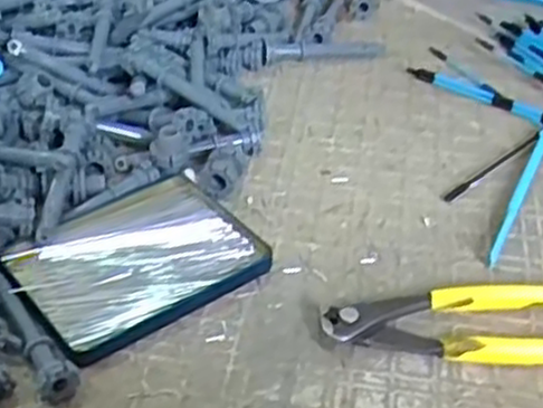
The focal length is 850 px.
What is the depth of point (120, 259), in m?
0.48
